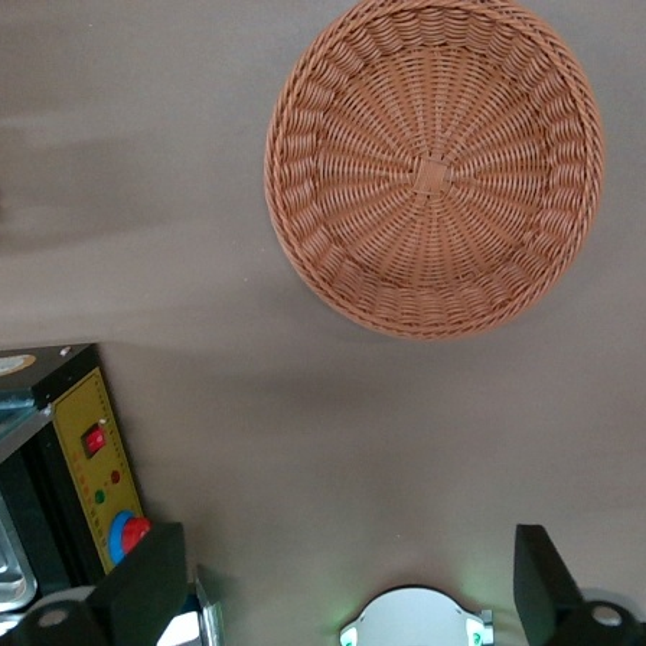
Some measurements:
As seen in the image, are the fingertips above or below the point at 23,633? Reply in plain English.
In the image, the fingertips are above the point at 23,633.
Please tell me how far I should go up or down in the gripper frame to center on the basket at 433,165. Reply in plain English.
About 0.165 meters up.
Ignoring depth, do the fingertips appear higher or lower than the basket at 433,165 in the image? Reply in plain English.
In the image, the fingertips appear lower than the basket at 433,165.
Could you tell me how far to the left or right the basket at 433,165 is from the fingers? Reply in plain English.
Best guess: 0.049 meters to the right.
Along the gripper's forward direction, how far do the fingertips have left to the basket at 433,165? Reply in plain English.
0.387 meters along the approach axis.
